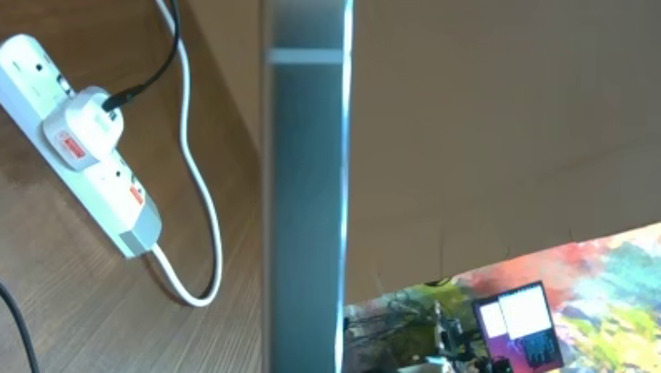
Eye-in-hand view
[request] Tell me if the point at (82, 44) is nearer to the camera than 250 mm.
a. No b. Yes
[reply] a. No
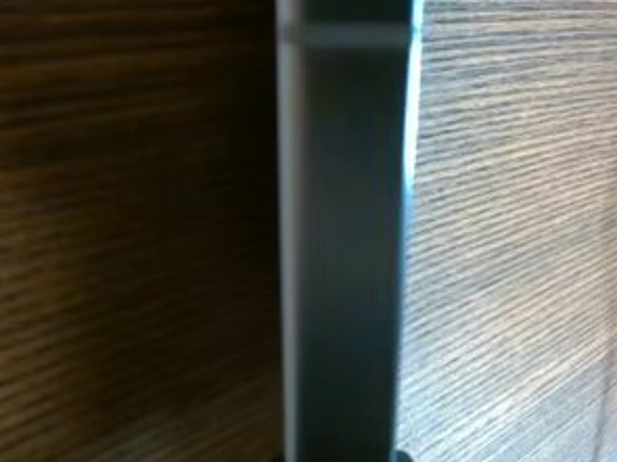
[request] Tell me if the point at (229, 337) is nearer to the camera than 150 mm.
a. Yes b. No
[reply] a. Yes
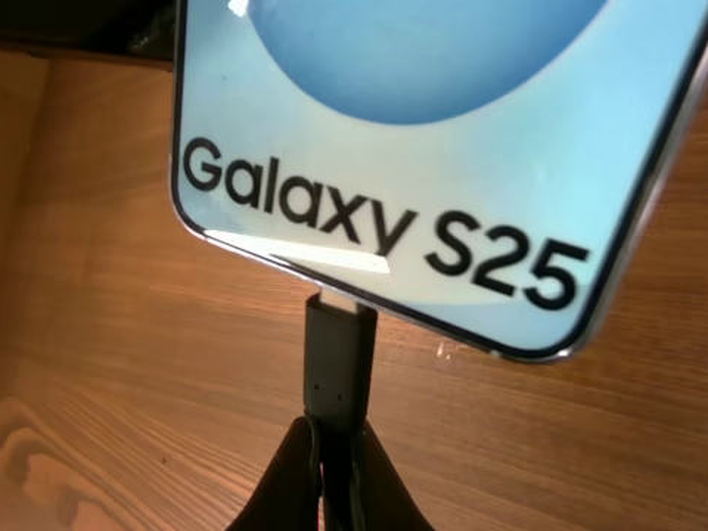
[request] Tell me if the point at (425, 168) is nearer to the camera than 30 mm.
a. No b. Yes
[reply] a. No
